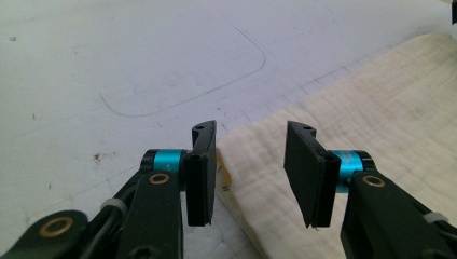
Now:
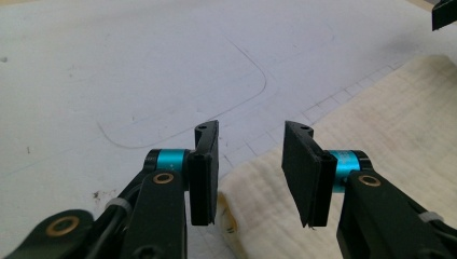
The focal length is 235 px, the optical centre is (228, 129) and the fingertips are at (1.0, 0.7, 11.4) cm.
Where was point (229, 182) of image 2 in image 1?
[224, 139]
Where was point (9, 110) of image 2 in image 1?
[16, 82]
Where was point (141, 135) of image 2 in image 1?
[142, 105]
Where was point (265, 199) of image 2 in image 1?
[261, 159]
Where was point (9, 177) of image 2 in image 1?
[15, 140]
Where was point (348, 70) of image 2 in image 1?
[348, 50]
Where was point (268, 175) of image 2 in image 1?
[264, 137]
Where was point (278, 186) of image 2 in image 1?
[273, 147]
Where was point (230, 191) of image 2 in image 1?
[225, 148]
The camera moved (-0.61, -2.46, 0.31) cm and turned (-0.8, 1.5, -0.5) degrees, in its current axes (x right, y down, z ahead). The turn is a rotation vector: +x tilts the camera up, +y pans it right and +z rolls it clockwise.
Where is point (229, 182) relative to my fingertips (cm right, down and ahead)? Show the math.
Same point in image 1: (224, 139)
Lens distortion: small
Without the rotation = (224, 139) rotated by (0.8, -1.5, 0.5) degrees = (218, 136)
Shift in y = 136 - 182 = -46 px
Pixels from centre = 136 - 129 = 7 px
Depth = (focal length * move down - pixels from centre * move ahead) / shift = (235 * (-2.46) - 7 * 0.31) / (-46) = (-578.1 - 2.17) / (-46) = -580.27 / (-46) = 12.6 cm
Right of the camera = (x - centre x) * depth / focal length = (229 - 228) * 12.6 / 235 = 0.1 cm
Down from the camera = (y - centre y) * depth / focal length = (182 - 129) * 12.6 / 235 = 2.8 cm
From the fingertips = (right, down, depth) - fingertips = (0.1, 2.8, 12.6) - (1.0, 0.7, 11.4) = (-0.9, 2.1, 1.2) cm
Between the fingers? no
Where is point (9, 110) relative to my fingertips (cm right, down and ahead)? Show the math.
Same point in image 1: (16, 82)
Lens distortion: small
Without the rotation = (16, 82) rotated by (0.8, -1.5, 0.5) degrees = (4, 75)
Shift in y = 75 - 110 = -35 px
Pixels from centre = 75 - 129 = -54 px
Depth = (focal length * move down - pixels from centre * move ahead) / shift = (235 * (-2.46) - (-54) * 0.31) / (-35) = (-578.1 - (-16.74)) / (-35) = -561.36 / (-35) = 16.0 cm
Right of the camera: about -15.1 cm
Down from the camera: about -1.3 cm
From the fingertips = (right, down, depth) - fingertips = (-15.1, -1.3, 16.0) - (1.0, 0.7, 11.4) = (-16.1, -2.0, 4.6) cm
Between the fingers? no
